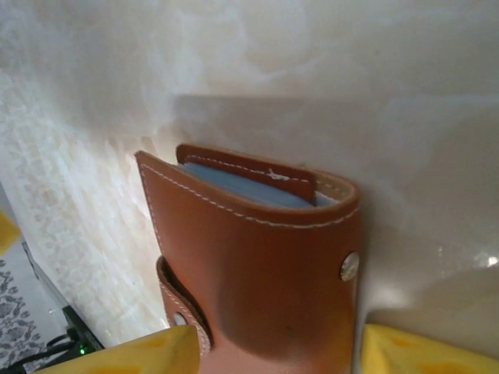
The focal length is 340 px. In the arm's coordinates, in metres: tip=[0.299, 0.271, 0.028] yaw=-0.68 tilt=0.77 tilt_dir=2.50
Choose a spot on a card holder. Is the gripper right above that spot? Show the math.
Card holder: pixel (260, 286)
Where the gripper would land: (280, 340)
Error right in the picture ≈ 0.000 m
Error up in the picture ≈ 0.023 m
Picture right, in the arm's axes = (cos(yaw), sin(yaw)) = (cos(-0.68), sin(-0.68)) = (0.778, -0.629)
Picture up, in the arm's axes = (-sin(yaw), cos(yaw)) = (0.629, 0.778)
Move = error right × picture right + error up × picture up = 0.000 × (0.778, -0.629) + 0.023 × (0.629, 0.778) = (0.014, 0.018) m
Target = tip + move = (0.299, 0.271) + (0.014, 0.018) = (0.313, 0.289) m
Distance to move = √(0.014² + 0.018²) = 0.023 m
Lined up (within 0.02 m)? 0.023 ≥ 0.02, so no
